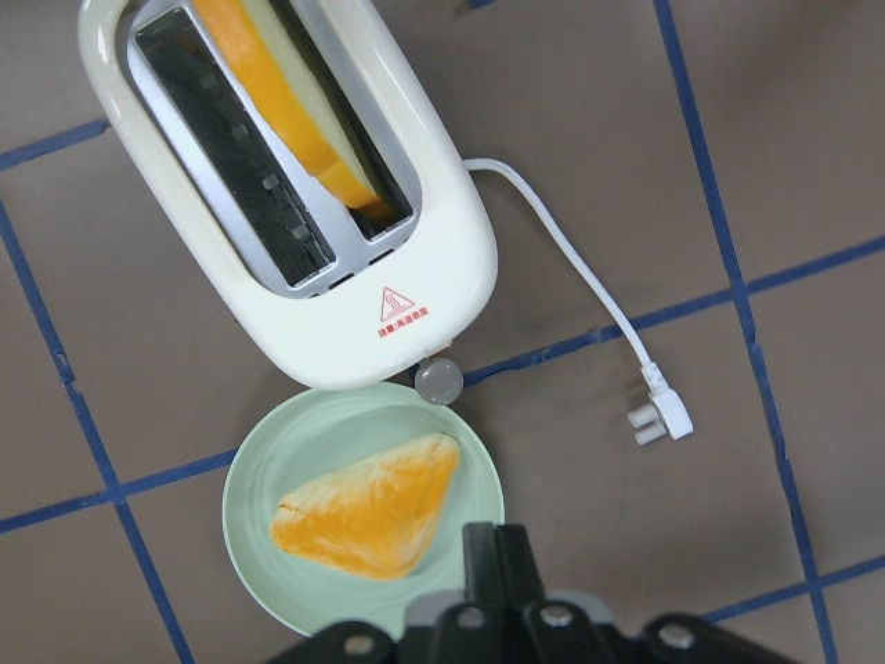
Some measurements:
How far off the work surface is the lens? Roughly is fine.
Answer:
454 mm
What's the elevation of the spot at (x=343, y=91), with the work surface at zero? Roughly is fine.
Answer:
155 mm
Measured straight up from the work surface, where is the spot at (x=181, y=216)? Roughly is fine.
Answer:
158 mm
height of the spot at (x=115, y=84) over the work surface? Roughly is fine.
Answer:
162 mm
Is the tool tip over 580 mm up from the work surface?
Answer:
No
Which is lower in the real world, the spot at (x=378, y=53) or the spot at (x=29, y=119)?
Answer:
The spot at (x=29, y=119)
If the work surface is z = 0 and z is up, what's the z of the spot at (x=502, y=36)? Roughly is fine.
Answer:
0 mm
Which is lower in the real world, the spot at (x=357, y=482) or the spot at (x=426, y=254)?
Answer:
The spot at (x=357, y=482)
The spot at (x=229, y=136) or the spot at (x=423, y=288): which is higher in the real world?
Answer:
The spot at (x=423, y=288)
